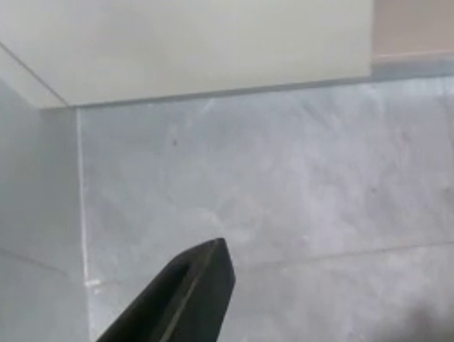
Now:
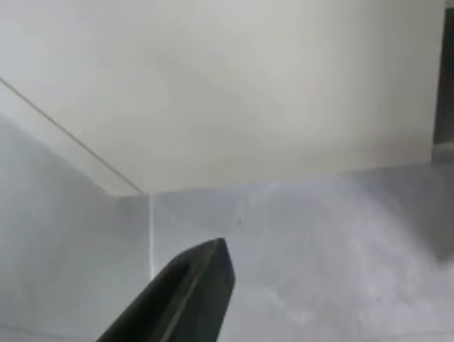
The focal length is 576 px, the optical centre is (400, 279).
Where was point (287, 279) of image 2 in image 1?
[226, 200]
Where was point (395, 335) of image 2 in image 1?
[337, 254]
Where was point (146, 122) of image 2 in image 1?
[65, 13]
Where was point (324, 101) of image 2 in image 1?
out of view
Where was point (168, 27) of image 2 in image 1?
out of view
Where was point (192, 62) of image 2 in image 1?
out of view
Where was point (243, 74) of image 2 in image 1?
out of view
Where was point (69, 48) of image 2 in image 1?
out of view
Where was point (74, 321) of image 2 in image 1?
out of view
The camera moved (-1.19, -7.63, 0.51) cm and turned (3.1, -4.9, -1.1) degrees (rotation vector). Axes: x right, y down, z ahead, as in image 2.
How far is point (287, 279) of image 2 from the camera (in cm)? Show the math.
In image 1: (226, 200)
Lens distortion: small
With the camera's turn undone = (226, 200) rotated by (-3.1, 4.9, 1.1) degrees = (281, 230)
Disparity in y = 230 − 279 = -49 px
Pixels from centre = 230 − 279 = -49 px
Depth = (focal length × move down − pixels from centre × move ahead) / disparity = (576 × (-7.63) − (-49) × 0.51) / (-49) = (-4394.88 − (-24.99)) / (-49) = -4369.89 / (-49) = 89.2 cm
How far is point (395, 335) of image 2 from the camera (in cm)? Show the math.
In image 1: (337, 254)
Lens distortion: small
With the camera's turn undone = (337, 254) rotated by (-3.1, 4.9, 1.1) degrees = (387, 285)
Disparity in y = 285 − 335 = -50 px
Pixels from centre = 285 − 279 = 6 px
Depth = (focal length × move down − pixels from centre × move ahead) / disparity = (576 × (-7.63) − 6 × 0.51) / (-50) = (-4394.88 − 3.06) / (-50) = -4397.94 / (-50) = 88.0 cm
